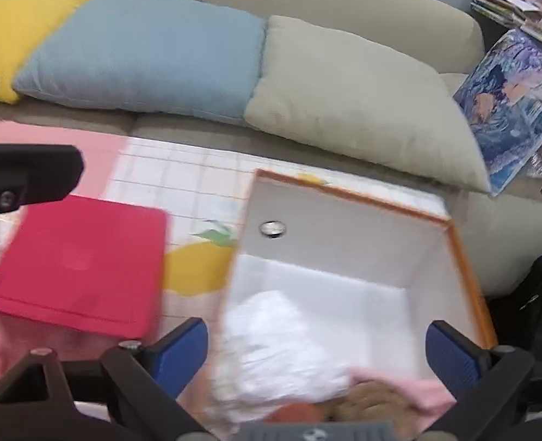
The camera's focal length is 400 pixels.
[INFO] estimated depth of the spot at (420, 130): 62.4 centimetres.
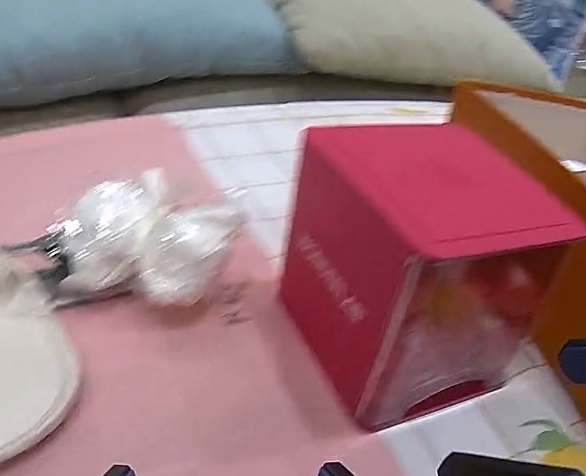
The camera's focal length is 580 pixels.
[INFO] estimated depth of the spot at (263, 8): 65.8 centimetres.
